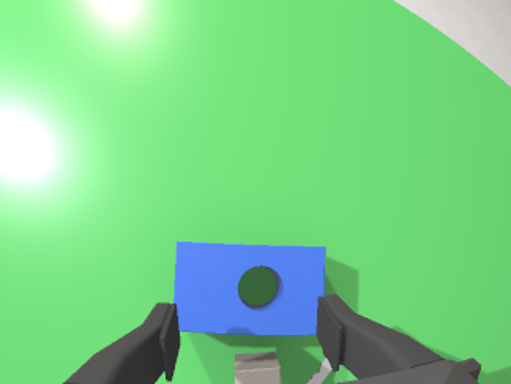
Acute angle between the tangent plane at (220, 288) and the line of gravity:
90 degrees
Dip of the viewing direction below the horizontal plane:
77 degrees
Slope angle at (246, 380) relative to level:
1 degree
